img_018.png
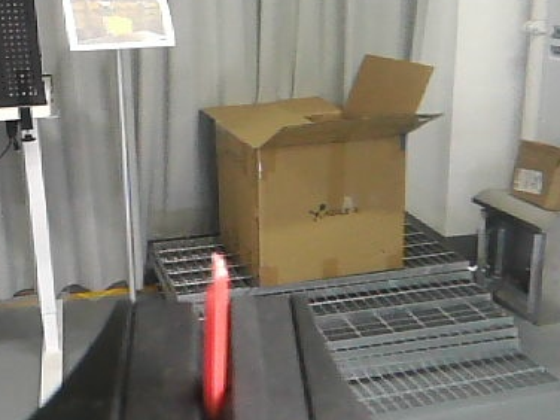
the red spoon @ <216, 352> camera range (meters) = 0.10
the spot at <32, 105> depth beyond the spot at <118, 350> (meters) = 1.66
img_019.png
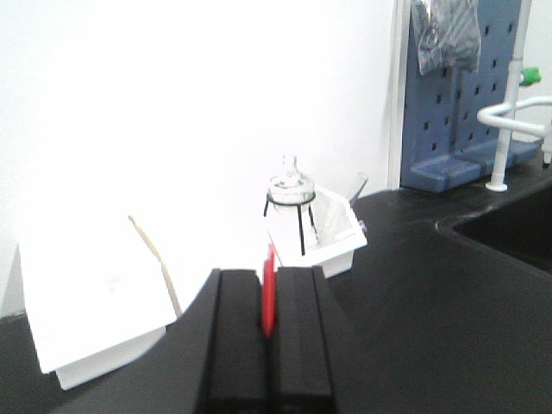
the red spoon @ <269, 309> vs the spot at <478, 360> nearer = red spoon @ <269, 309>
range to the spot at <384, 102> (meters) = 0.93
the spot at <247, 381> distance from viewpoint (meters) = 0.08
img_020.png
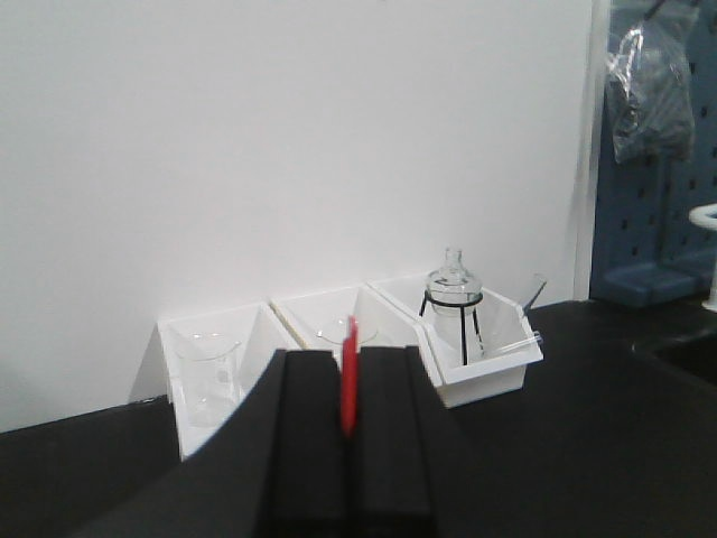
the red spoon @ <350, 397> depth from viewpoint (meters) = 0.10
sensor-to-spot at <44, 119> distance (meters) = 0.65
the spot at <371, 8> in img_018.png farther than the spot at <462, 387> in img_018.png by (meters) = 0.49
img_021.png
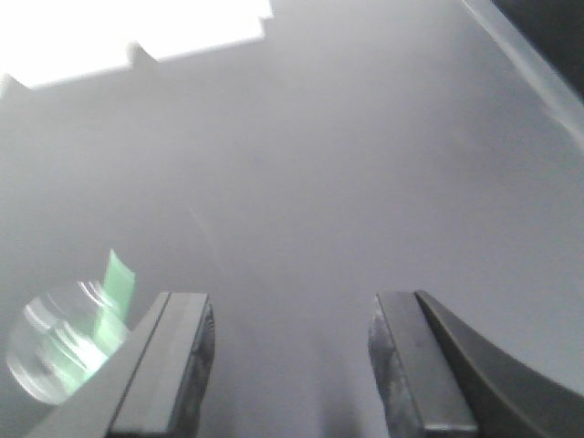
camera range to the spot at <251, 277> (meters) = 0.29
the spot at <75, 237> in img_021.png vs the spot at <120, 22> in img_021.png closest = spot at <75, 237> in img_021.png
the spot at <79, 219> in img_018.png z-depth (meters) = 2.53
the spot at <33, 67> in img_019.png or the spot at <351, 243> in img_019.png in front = spot at <33, 67> in img_019.png
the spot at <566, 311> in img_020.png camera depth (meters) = 1.02
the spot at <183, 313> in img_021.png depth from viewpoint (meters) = 0.10
